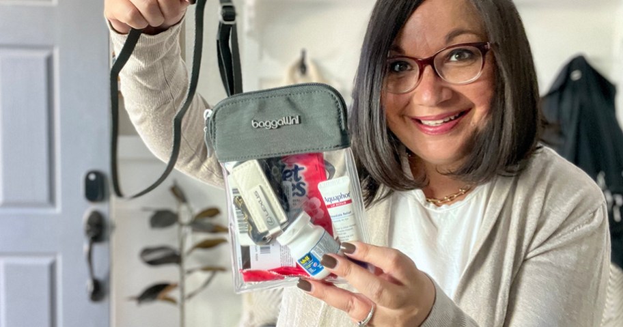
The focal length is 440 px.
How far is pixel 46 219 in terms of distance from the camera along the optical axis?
0.99 meters

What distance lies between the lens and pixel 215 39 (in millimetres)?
414

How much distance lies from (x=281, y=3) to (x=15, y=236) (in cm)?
79

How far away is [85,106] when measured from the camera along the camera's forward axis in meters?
0.98

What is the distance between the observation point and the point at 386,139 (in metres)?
0.42

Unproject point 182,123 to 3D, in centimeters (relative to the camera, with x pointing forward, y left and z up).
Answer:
(41, 12, 4)

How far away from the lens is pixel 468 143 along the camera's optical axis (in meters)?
0.42

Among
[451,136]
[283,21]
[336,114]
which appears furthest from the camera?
[283,21]

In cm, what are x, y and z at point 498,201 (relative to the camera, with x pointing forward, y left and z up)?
(43, -18, -4)

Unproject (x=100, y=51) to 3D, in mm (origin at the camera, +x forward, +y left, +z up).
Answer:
(973, 463, 246)

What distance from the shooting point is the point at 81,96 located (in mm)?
977

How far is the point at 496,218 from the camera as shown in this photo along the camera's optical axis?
42cm

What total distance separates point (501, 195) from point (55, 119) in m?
0.94

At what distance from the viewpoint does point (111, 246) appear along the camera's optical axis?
102 centimetres

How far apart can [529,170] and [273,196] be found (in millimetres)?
284

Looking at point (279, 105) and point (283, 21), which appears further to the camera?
point (283, 21)

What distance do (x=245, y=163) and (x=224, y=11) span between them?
0.41 ft

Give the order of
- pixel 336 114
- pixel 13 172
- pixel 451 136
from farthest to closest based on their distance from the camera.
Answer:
pixel 13 172
pixel 451 136
pixel 336 114

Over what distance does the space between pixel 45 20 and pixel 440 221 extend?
95 centimetres

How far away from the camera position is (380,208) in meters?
0.43

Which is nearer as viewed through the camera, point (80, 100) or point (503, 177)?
point (503, 177)

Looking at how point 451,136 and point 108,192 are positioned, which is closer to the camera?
point 451,136

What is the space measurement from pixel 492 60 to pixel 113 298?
988 mm
